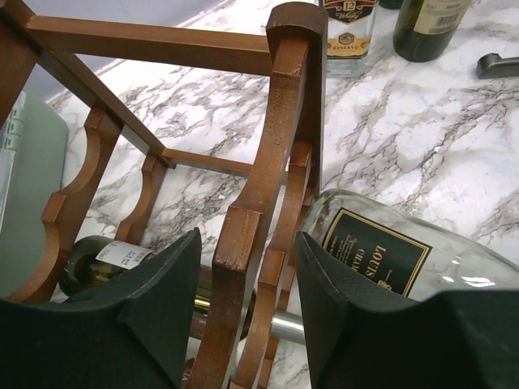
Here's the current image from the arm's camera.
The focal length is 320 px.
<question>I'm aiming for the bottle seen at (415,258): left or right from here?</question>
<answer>Right, no doubt.</answer>
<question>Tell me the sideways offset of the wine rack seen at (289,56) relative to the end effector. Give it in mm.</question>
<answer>Maybe 20 mm right.</answer>
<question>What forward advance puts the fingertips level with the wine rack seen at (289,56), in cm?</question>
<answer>It's 7 cm.</answer>
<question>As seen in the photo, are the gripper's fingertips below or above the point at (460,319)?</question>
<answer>The gripper's fingertips appear above the point at (460,319) in the photo.</answer>
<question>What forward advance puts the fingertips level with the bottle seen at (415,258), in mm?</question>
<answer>38 mm along the approach axis.</answer>
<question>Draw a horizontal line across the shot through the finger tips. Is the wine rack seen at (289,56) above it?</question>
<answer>Yes.</answer>
